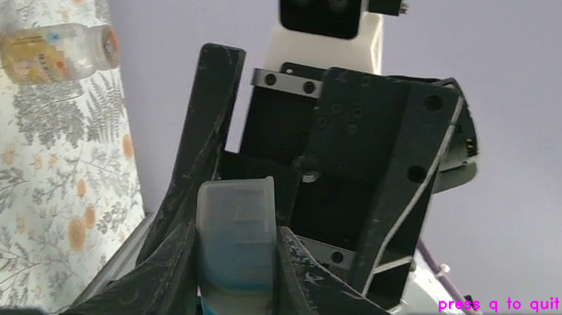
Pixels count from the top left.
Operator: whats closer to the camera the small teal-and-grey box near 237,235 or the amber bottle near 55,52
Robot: the small teal-and-grey box
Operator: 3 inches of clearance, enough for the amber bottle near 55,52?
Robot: yes
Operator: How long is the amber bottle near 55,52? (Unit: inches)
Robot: 4 inches
